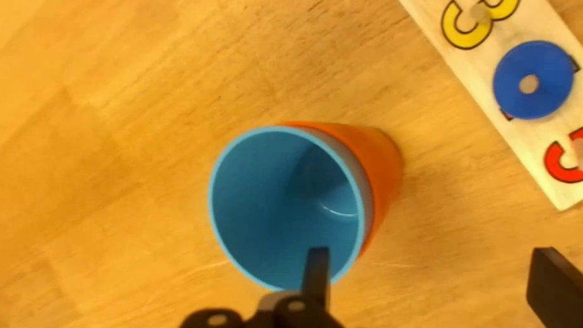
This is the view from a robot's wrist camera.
(1) Along the viewing direction, how far away is the blue disc (centimetres)? No need to be exact.
Solution: 23 cm
(2) Depth estimate for the blue cup, please. (in centimetres) No need to be exact.
Solution: 27 cm
(3) What's the actual width across the blue disc (centimetres)? No need to be exact.
Solution: 4 cm
(4) How far apart, point to point, are the blue disc at (538, 59) and the blue cup at (289, 186) (centimetres)? No need to be exact.
Solution: 15 cm
